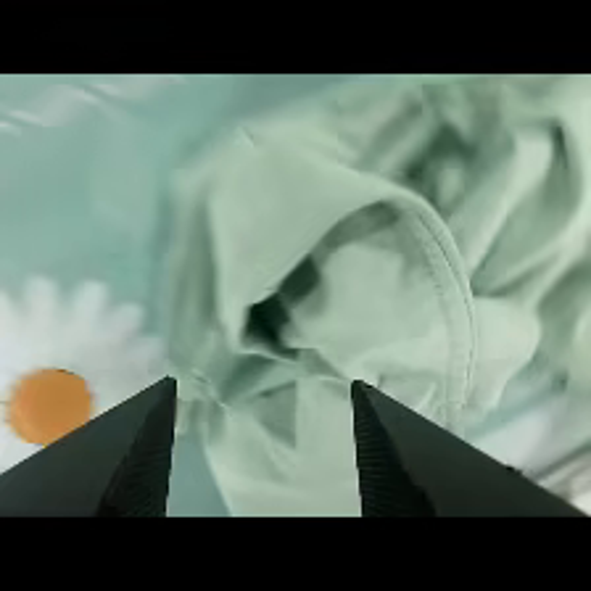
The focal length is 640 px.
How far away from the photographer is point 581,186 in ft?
1.234

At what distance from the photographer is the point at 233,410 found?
32.4 centimetres

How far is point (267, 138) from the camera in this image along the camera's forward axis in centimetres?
28.3

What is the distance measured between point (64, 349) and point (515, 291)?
0.261 metres

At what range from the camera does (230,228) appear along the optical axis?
0.953 feet

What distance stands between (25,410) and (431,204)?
0.731 ft

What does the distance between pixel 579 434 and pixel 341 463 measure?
0.199 meters

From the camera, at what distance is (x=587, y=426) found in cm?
45.3

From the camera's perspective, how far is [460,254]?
1.150 ft

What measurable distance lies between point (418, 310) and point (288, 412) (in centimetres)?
9.1

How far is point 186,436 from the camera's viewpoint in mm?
317

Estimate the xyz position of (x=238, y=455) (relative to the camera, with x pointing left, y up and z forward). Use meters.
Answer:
(0.019, -0.079, 0.335)

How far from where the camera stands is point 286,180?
294mm

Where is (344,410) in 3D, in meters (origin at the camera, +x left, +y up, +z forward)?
(-0.038, -0.058, 0.353)

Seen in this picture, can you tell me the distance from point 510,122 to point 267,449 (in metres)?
0.217

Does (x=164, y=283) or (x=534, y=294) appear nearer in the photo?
(x=164, y=283)

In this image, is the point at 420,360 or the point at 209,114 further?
the point at 420,360

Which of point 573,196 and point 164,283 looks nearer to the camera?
point 164,283

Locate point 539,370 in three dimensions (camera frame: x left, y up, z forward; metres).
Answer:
(-0.173, -0.042, 0.414)

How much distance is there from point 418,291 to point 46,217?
19.5cm

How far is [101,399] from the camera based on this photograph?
0.293 m
